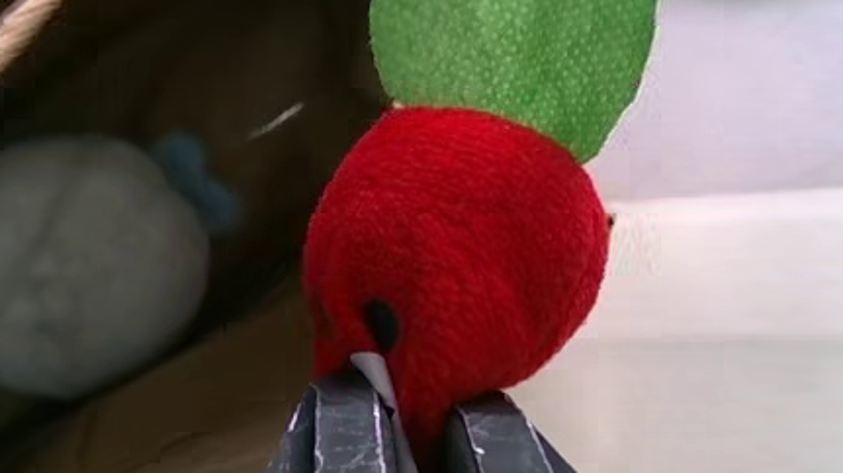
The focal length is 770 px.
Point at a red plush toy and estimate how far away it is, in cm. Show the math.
Location: (456, 258)
Edge pixels: (306, 254), (573, 329)
Size in the image = sqrt((573 - 306)^2 + (329 - 254)^2) = 277 px
Actual size: about 3.3 cm
Depth = focal length * actual size / size in the image = 770 * 3.3 / 277 = 9.2 cm
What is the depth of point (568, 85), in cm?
9.9
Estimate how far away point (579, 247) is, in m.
0.090
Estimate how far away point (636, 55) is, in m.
0.100
